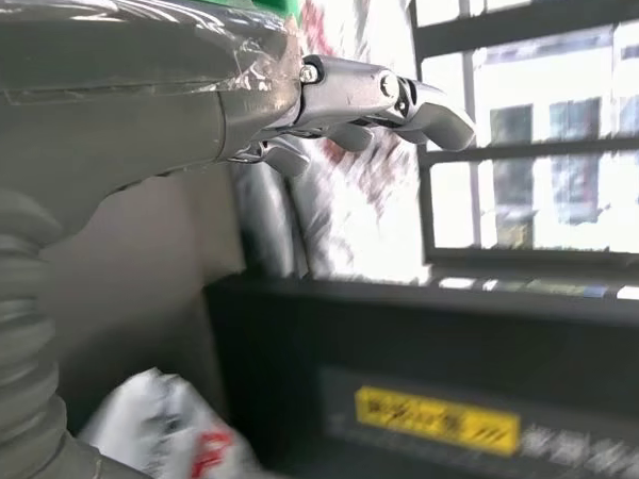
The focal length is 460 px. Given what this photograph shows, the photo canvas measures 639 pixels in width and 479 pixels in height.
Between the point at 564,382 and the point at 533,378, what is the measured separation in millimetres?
13

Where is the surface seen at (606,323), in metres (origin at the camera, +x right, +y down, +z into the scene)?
(0.112, 0.033, 0.170)

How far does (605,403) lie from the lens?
17.6 centimetres

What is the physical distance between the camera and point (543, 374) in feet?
0.615

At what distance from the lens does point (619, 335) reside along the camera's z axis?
0.551 ft

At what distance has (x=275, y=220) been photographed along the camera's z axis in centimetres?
32.2

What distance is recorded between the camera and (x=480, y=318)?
0.198m

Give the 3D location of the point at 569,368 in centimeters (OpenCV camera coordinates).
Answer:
(10.4, 5.4, 18.1)

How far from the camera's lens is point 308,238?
32.9cm

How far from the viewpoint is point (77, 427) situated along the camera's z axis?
0.224m

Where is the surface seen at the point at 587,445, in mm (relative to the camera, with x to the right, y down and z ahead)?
(114, 87, 183)

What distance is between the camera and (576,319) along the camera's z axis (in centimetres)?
17.5

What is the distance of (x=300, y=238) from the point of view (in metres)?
0.330
